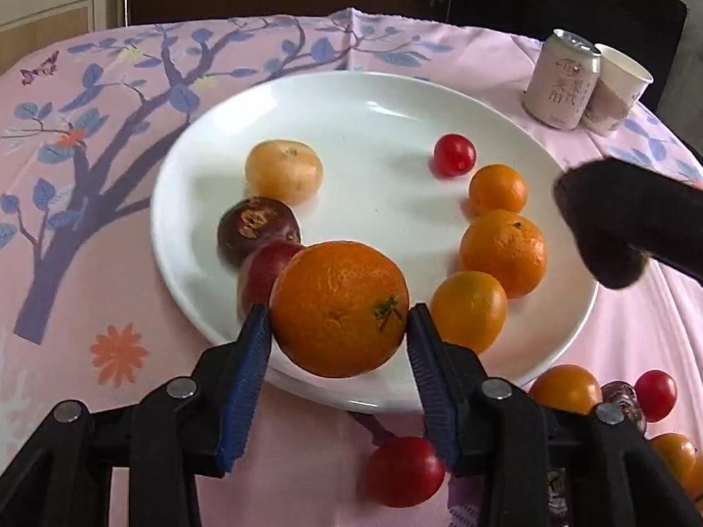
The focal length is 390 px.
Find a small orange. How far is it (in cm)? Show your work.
Pixel: (341, 300)
Edge pixels: (270, 309), (408, 309)
Size in pixels = 408 − 270 = 138 px
Physical size ≈ 4.1 cm
Distance from the camera = focal length × physical size / size in pixels = 390 × 4.1 / 138 = 11.6 cm
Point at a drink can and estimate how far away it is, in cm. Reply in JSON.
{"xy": [567, 70], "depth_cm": 29.9}
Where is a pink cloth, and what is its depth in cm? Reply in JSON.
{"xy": [12, 294], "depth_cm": 16.8}
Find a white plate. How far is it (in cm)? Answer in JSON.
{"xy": [373, 127], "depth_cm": 28.9}
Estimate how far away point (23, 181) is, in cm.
22.8
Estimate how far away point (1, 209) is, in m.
0.21
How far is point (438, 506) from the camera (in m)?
0.13
